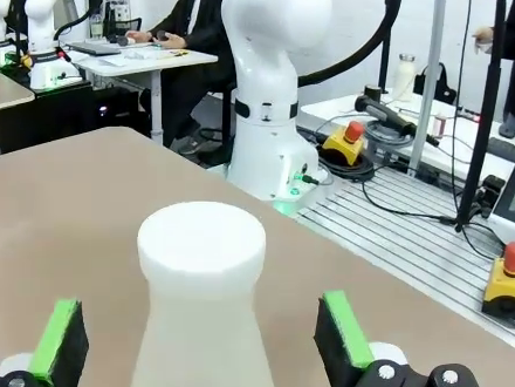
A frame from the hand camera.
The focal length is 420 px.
The breadth of the white cap at (201, 250) is about 0.048 metres.
The range from the camera to the white cap at (201, 250) is 0.157 metres.
